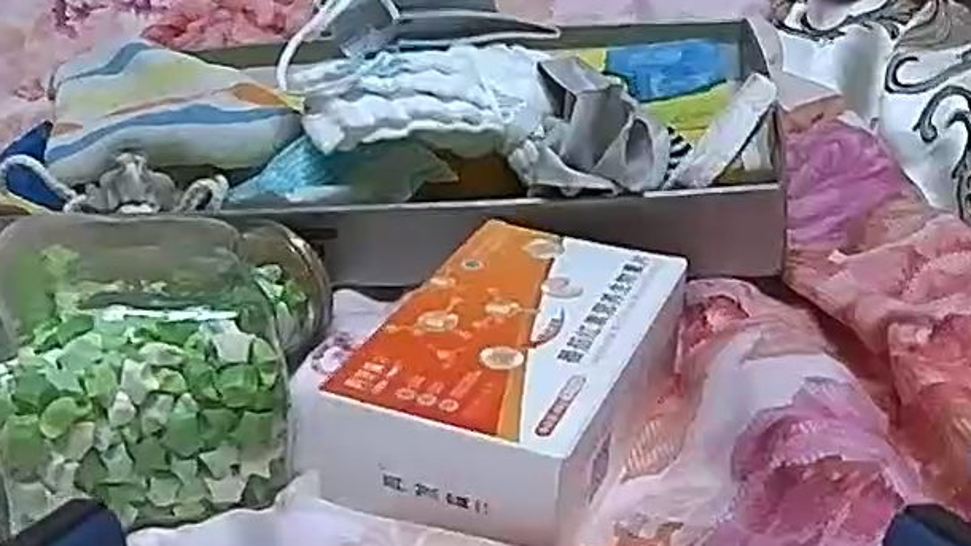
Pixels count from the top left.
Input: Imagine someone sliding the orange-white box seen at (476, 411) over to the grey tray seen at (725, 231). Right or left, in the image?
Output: Right
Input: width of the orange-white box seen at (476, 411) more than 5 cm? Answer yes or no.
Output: Yes
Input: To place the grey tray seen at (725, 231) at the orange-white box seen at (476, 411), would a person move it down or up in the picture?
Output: Down
